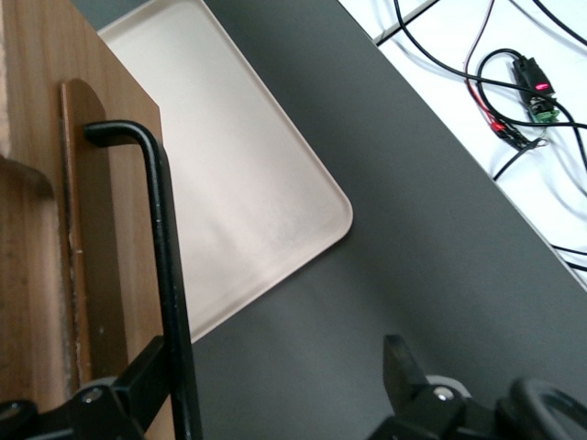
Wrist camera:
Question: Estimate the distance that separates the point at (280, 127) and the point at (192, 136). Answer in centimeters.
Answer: About 10.8 cm apart.

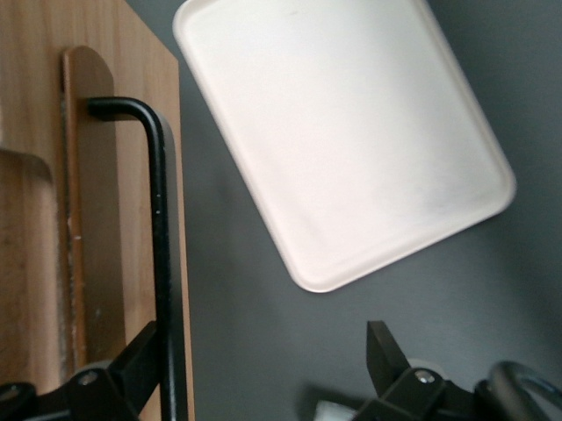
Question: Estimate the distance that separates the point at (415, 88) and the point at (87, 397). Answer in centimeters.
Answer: About 40.7 cm apart.

